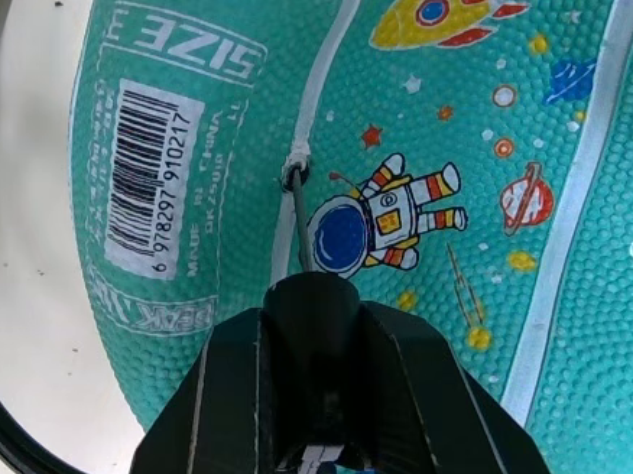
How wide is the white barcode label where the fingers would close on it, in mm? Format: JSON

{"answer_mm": 13}

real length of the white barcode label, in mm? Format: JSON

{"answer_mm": 33}

